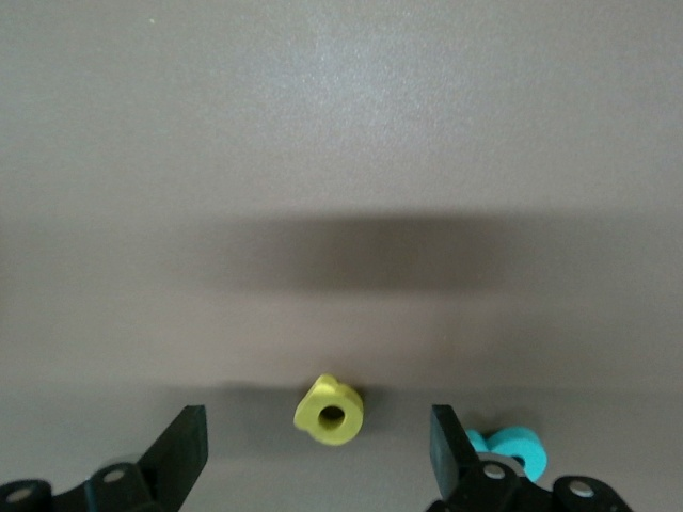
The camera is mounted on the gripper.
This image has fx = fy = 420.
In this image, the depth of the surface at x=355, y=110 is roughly 15 cm.
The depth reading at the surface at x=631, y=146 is 14 cm.
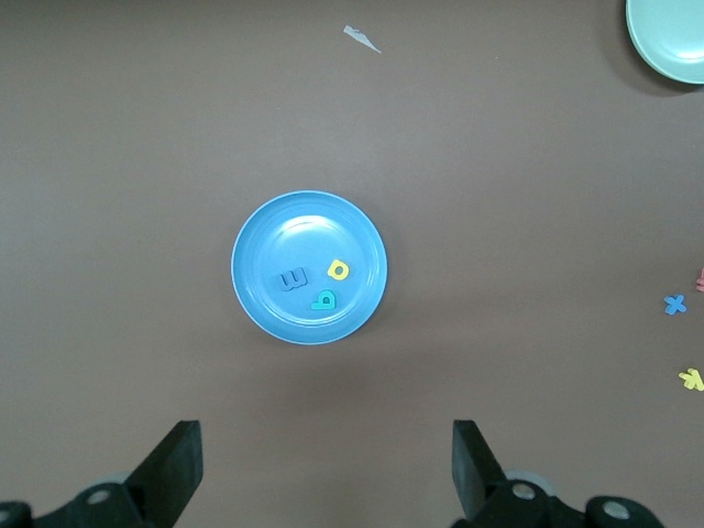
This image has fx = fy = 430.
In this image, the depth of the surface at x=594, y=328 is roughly 58 cm.
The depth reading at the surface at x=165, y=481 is 12 cm.
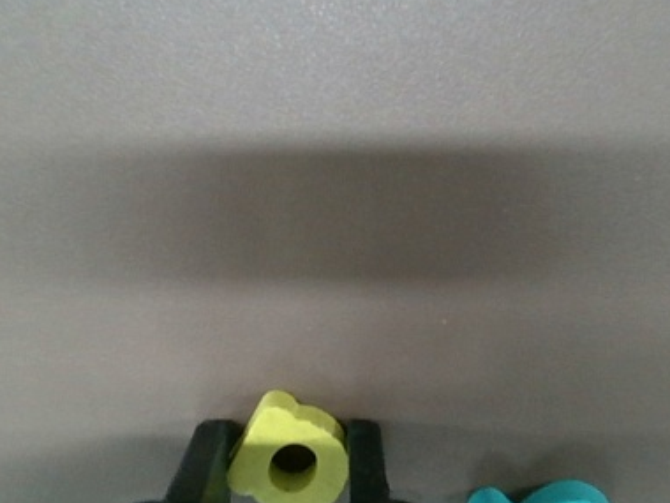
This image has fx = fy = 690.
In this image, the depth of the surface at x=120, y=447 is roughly 16 cm.
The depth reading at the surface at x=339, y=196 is 14 cm.
